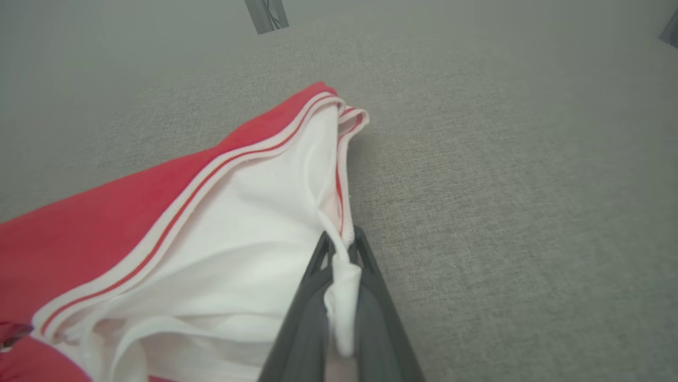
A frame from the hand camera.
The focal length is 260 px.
Of the spot at (462, 178) and the spot at (228, 27), the one with the larger depth is the spot at (228, 27).
Weighing the spot at (621, 231) against the spot at (209, 114) for camera distance, the nearer is the spot at (621, 231).
The camera is separated from the spot at (524, 325) by 0.091 m.
When the spot at (490, 36) and the spot at (461, 275) are compared by camera distance, the farther is the spot at (490, 36).
The estimated distance from the spot at (490, 36) to the spot at (621, 231) is 0.170 m.
Measured in 3D, the distance from the spot at (209, 114) to the spot at (228, 27) is 0.491 m.
Between the spot at (524, 325) and the spot at (462, 178), the distance is 0.066 m.
